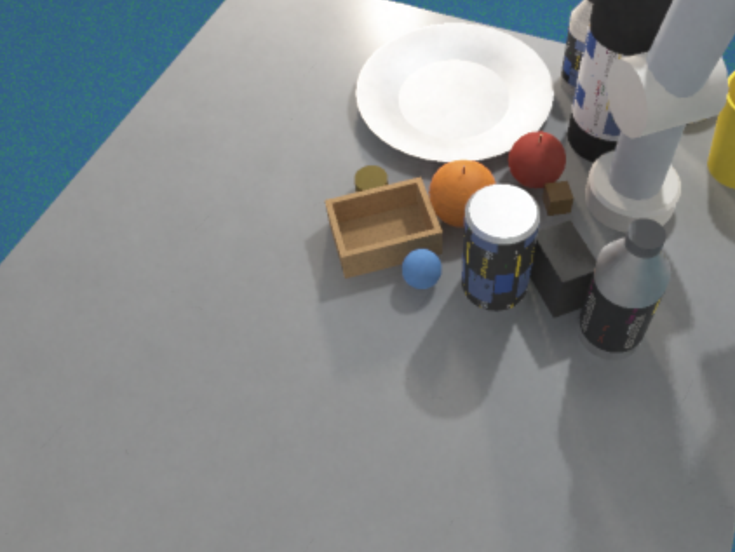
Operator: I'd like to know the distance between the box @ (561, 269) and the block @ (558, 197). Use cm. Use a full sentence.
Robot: As the crow flies, the box @ (561, 269) to the block @ (558, 197) is 12.3cm.
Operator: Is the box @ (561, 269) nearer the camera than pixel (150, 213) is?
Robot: Yes.
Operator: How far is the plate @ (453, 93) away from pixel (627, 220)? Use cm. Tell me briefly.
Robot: Going straight from the plate @ (453, 93) to pixel (627, 220) covers 27.2cm.
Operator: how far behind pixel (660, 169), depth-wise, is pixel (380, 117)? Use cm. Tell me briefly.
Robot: Along the depth axis, pixel (380, 117) lies beyond pixel (660, 169) by 15.4cm.
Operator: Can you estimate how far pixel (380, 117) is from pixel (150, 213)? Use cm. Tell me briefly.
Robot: The distance separating pixel (150, 213) and pixel (380, 117) is roughly 27.9cm.
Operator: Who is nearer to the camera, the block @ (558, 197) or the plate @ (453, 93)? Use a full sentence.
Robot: Between the block @ (558, 197) and the plate @ (453, 93), the one that comes first in depth is the block.
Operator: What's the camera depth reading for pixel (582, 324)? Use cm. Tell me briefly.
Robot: The distance from the camera to pixel (582, 324) is 70.4cm.
